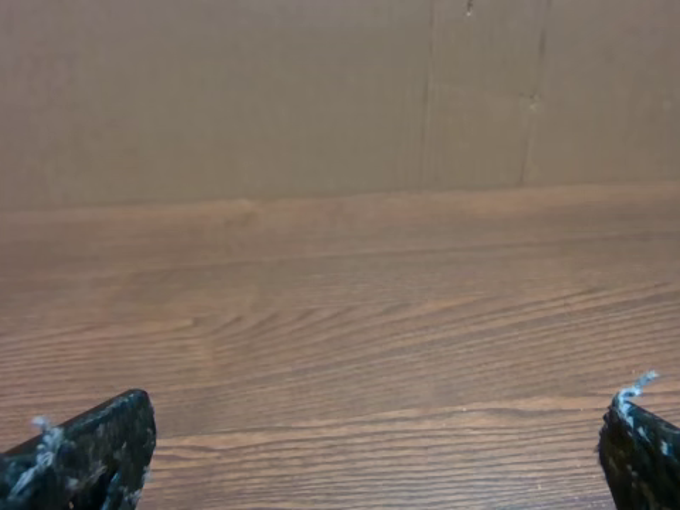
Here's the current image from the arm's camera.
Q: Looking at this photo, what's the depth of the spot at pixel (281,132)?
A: 58.2 cm.
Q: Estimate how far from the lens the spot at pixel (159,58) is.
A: 53.8 cm.
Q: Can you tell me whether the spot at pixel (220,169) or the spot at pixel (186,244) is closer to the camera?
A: The spot at pixel (186,244).
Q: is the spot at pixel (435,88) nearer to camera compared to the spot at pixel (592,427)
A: No.
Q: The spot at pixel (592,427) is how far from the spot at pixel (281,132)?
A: 46.4 cm.
